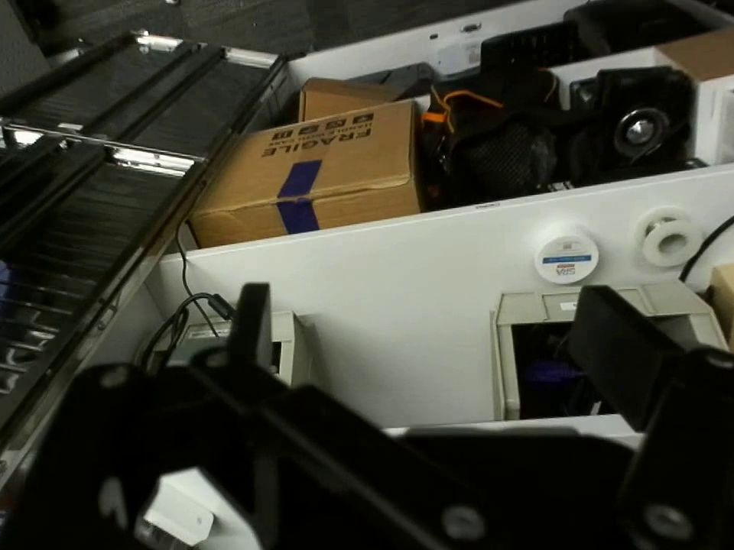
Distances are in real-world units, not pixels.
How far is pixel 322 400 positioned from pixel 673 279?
695mm

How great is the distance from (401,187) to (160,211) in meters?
0.329

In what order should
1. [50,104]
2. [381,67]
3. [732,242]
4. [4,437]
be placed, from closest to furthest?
1. [4,437]
2. [732,242]
3. [50,104]
4. [381,67]

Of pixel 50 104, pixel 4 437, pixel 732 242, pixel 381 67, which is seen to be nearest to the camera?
pixel 4 437

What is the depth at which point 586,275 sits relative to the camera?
2.234 ft

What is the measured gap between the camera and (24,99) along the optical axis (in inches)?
38.49

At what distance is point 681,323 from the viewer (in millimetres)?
632

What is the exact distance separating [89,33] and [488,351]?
139.1 centimetres

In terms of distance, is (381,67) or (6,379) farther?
(381,67)

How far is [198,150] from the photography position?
91.3 centimetres

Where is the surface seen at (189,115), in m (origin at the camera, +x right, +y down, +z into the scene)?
(-0.329, -0.295, 1.016)

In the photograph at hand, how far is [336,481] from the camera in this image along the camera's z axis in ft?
0.260

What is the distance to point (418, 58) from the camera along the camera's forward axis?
132.0 cm

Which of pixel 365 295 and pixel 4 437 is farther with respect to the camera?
pixel 365 295

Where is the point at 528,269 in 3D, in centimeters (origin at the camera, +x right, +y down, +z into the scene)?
(19.5, -0.7, 70.1)

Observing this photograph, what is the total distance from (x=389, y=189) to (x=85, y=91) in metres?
0.708

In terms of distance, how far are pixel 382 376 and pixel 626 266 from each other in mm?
343

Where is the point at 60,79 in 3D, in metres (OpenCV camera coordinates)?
(-0.610, -0.391, 1.071)

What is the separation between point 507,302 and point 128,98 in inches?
31.36

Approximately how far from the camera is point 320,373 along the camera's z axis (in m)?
0.817

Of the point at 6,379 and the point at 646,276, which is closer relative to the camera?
the point at 6,379

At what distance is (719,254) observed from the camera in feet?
2.215

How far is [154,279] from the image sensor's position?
747 mm
